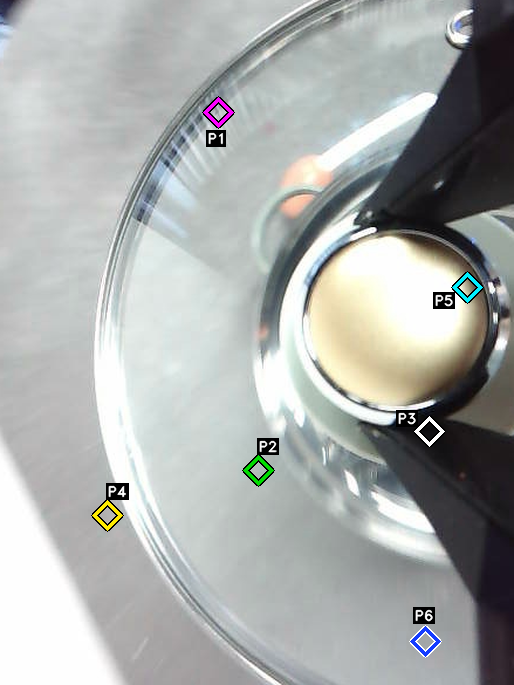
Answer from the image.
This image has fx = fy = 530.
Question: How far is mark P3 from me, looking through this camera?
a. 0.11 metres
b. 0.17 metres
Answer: a.

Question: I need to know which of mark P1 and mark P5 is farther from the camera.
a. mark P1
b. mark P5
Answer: a.

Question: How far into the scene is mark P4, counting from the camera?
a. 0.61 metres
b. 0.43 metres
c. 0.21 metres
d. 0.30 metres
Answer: a.

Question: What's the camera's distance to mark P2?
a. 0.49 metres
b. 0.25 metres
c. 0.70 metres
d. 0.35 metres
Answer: a.

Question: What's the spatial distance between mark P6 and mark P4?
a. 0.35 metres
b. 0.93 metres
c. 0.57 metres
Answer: a.

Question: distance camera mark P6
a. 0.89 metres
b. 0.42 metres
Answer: b.

